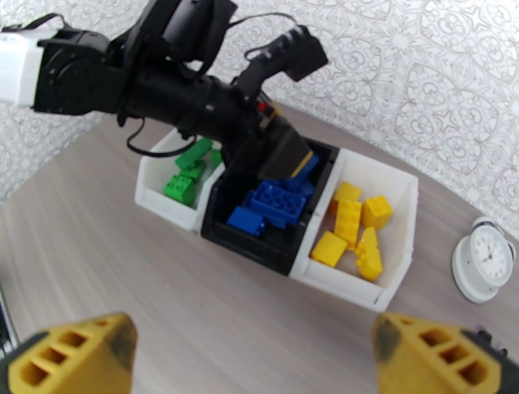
Query: After spinning the image half a turn, is the white alarm clock on the left-hand side?
Result: yes
Query: Moving a pointer leftward across the image, is the yellow brick near [377, 212] reached after the white alarm clock?
Result: yes
